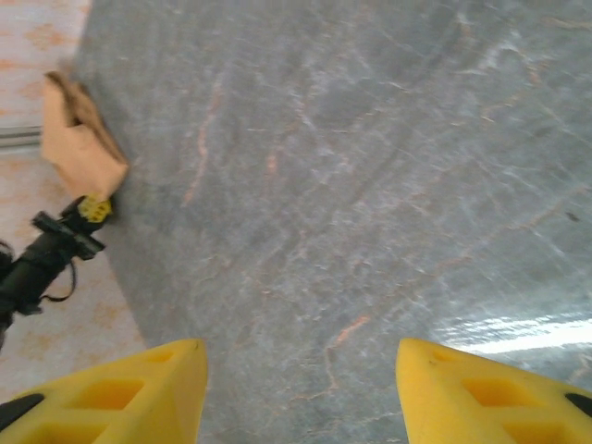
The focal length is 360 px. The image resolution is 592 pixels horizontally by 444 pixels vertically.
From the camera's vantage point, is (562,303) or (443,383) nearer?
(443,383)

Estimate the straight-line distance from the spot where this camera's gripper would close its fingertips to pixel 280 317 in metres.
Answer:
0.322

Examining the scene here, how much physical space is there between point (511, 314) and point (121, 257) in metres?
0.644

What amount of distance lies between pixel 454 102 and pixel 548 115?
0.171 ft

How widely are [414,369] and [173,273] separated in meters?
0.523

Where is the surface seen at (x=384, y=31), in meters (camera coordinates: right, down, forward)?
(0.058, -0.128, 0.245)

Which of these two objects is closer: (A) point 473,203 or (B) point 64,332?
(A) point 473,203

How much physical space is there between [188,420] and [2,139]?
861 mm

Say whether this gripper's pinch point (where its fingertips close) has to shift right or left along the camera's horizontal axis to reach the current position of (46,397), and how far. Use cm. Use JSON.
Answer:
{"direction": "left", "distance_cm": 4.5}

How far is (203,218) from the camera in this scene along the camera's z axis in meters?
0.453

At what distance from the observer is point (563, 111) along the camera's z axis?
0.194 metres

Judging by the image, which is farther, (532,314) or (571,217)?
(532,314)

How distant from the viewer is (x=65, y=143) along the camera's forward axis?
23.11 inches

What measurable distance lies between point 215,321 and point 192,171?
0.212 metres

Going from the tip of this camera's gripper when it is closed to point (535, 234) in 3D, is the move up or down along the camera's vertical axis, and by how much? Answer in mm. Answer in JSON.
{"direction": "up", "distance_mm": 26}

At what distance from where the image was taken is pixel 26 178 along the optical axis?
0.731 m

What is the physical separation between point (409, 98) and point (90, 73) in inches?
20.74

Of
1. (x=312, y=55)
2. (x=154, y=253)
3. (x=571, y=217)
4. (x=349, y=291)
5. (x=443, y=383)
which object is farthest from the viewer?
(x=154, y=253)

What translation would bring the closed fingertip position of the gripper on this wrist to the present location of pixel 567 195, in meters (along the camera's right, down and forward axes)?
(0.151, -0.048, 0.109)

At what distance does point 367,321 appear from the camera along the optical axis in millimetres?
325

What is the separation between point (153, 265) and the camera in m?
0.592

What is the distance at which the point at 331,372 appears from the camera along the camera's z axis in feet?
1.229

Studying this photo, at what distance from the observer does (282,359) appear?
42.6 cm

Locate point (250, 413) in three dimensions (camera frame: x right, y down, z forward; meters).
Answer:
(-0.071, 0.277, 0.513)

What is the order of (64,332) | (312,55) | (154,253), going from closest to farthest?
(312,55) < (154,253) < (64,332)

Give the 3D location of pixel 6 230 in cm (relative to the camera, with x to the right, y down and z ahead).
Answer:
(-55.9, 2.2, 68.1)

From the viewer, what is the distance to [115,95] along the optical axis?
20.54 inches
